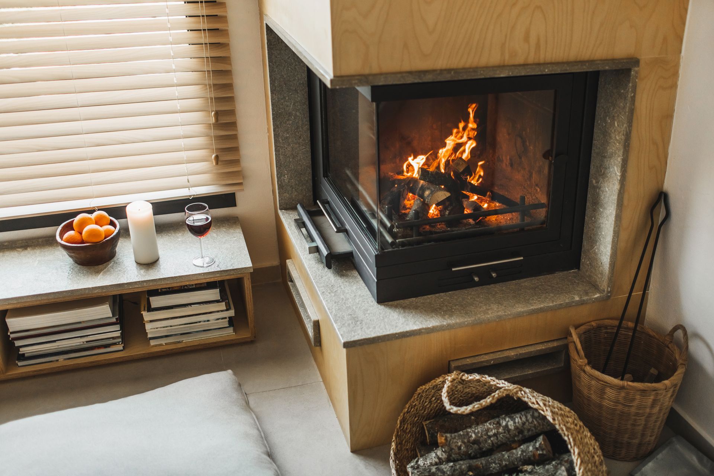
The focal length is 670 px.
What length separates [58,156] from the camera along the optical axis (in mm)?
2516

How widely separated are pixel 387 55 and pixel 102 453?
4.39 ft

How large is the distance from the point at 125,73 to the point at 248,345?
1.11 meters

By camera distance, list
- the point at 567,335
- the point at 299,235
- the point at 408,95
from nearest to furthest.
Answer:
the point at 408,95 < the point at 567,335 < the point at 299,235

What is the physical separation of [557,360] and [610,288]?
28 cm

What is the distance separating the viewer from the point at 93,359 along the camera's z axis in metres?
2.42

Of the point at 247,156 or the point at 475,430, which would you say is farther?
the point at 247,156

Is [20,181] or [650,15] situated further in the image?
[20,181]

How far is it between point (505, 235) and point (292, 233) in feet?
2.74

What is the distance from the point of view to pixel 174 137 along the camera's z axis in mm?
2600

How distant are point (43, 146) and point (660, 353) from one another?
225 centimetres

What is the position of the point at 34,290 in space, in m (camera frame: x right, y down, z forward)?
(-1.10, 0.18, 2.29)

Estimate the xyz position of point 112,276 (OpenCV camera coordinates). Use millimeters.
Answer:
(-864, 137, 2363)

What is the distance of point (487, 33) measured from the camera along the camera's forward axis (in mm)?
1683

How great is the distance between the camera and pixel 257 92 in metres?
2.65

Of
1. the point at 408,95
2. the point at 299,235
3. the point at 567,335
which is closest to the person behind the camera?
the point at 408,95

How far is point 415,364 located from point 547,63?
0.91 meters

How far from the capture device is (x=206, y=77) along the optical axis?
2553 millimetres

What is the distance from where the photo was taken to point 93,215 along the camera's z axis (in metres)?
2.47

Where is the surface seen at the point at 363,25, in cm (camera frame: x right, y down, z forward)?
(2, -51, 160)

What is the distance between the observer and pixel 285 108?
8.46 feet

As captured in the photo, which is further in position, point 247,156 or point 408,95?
point 247,156

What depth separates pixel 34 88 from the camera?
2.41 m
